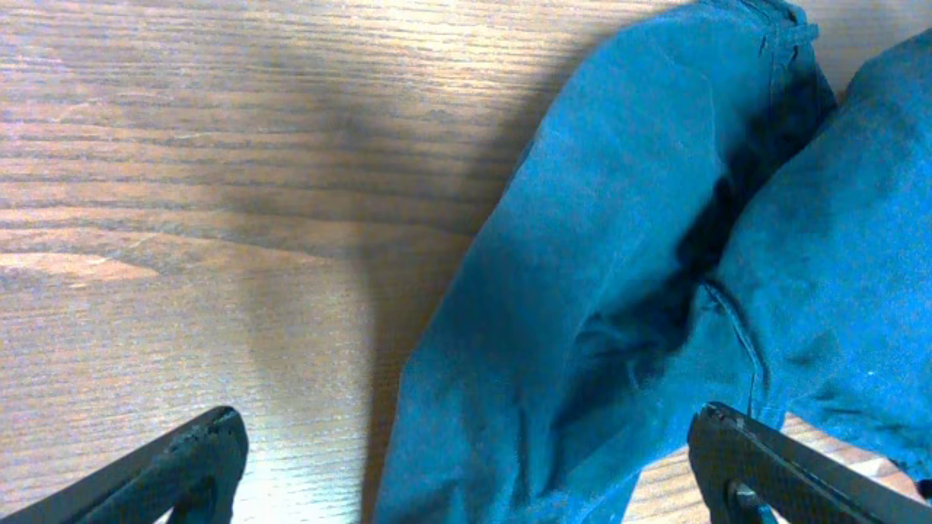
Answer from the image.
Prompt: What's the distance from the claw tips to the cloth at (651, 173)?
Response: 6.5 in.

